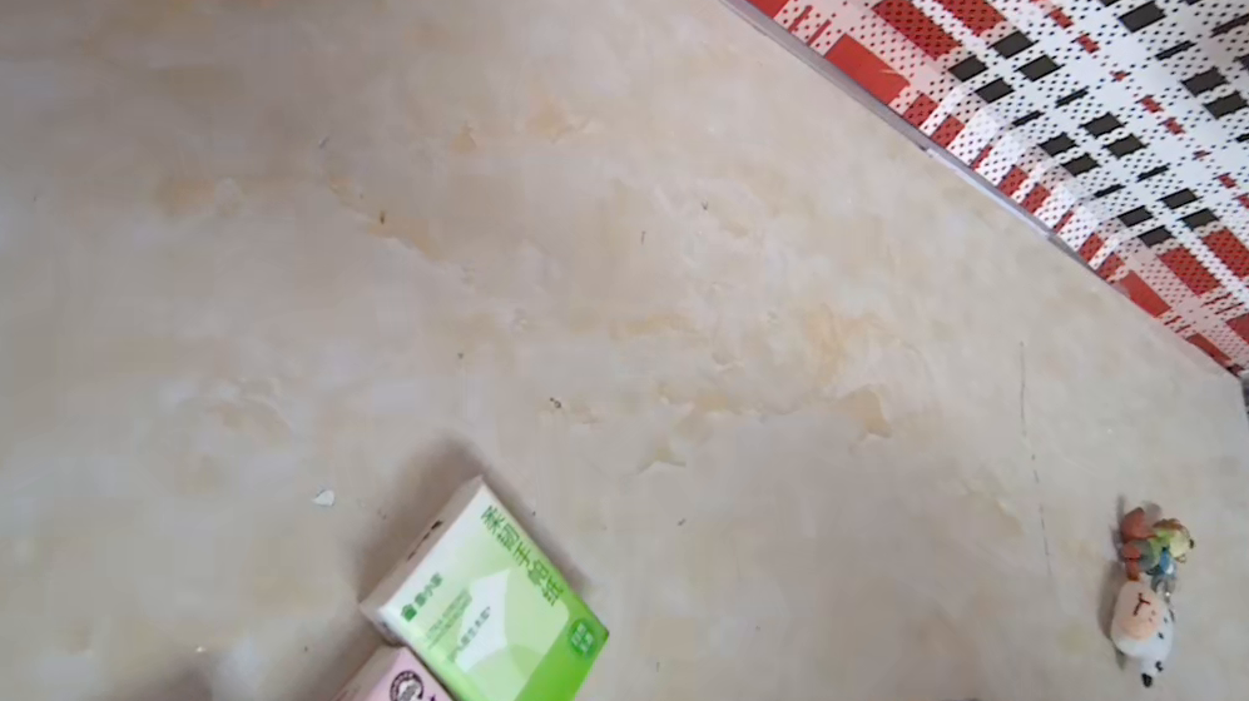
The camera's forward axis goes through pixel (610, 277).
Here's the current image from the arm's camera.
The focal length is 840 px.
What is the camera-relative position of the green pack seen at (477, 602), in millimeters, with the axes x right, y up, z forward?
Answer:
(-49, -102, 282)
